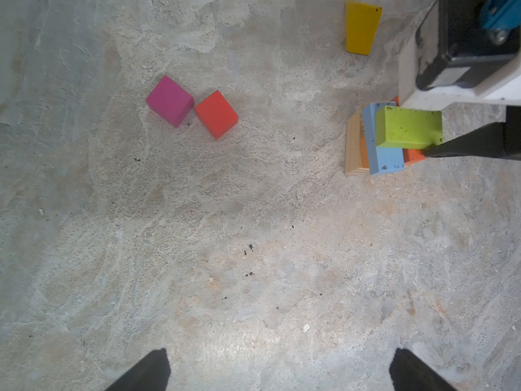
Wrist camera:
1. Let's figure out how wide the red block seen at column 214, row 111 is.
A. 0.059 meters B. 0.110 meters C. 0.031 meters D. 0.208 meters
C
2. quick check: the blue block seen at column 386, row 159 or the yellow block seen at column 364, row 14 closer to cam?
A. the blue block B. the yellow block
A
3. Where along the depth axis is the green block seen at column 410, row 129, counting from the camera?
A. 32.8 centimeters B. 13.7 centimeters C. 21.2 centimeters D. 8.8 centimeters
C
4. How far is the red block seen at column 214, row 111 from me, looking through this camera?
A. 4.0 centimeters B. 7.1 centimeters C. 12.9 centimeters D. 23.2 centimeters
D
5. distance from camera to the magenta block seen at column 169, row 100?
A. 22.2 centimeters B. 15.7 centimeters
A
